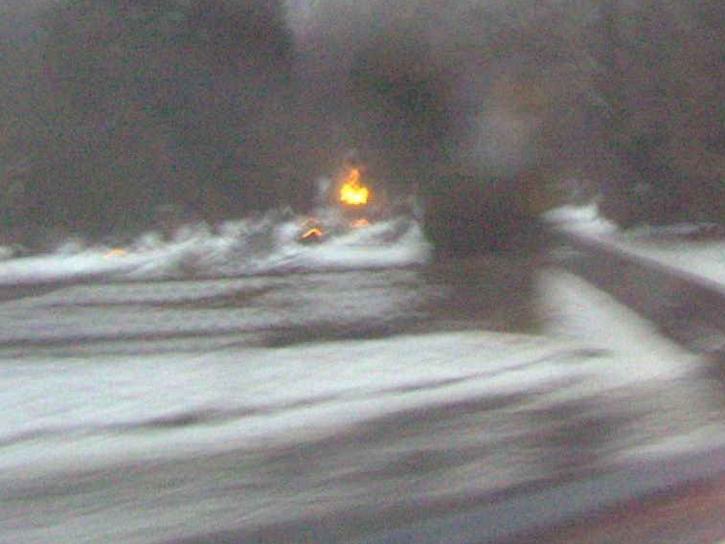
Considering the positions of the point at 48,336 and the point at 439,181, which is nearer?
the point at 48,336

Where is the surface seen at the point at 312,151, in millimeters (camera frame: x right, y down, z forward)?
(-3701, -9006, 75500)

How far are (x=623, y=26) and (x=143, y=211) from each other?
32.1 metres

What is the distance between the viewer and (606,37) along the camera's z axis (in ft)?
116

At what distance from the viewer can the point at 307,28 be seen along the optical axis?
395cm

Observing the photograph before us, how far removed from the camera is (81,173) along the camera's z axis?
5234cm

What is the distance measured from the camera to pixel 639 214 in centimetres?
3645

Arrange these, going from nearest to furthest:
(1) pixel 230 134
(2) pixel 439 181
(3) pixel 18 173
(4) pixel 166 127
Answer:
(2) pixel 439 181 < (3) pixel 18 173 < (4) pixel 166 127 < (1) pixel 230 134

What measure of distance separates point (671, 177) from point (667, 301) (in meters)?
17.1

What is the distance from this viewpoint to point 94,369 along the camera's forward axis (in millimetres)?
11741

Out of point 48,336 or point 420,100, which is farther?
point 420,100

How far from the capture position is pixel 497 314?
1206cm

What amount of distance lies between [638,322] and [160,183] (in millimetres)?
56267

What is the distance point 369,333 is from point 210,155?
6861cm

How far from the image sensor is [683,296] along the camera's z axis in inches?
630

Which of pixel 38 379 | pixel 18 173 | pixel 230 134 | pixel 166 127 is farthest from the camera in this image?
pixel 230 134

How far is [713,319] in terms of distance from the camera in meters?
13.6

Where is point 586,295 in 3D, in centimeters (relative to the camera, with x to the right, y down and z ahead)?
(363, 39, 1518)

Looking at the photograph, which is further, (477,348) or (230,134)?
(230,134)

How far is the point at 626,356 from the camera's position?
37.3 feet

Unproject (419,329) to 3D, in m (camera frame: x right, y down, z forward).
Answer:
(0.75, 0.69, 12.09)

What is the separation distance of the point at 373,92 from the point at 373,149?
4416 millimetres

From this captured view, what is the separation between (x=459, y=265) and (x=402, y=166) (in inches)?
2435
